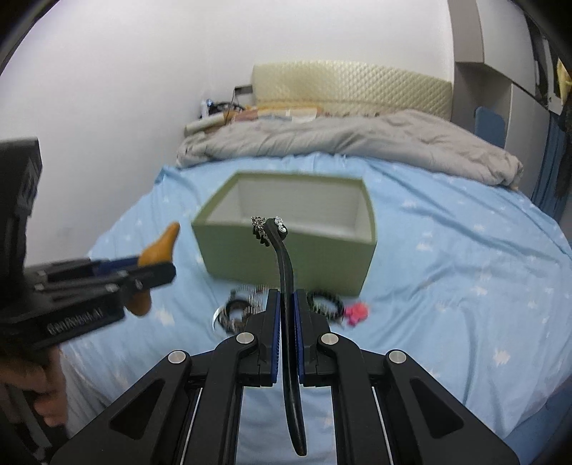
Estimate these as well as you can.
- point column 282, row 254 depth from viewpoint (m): 0.147
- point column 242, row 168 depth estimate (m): 0.719
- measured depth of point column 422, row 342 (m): 0.226
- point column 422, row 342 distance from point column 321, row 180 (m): 0.316
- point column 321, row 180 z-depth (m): 0.389
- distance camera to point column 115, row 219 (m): 0.943
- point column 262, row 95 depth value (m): 1.589
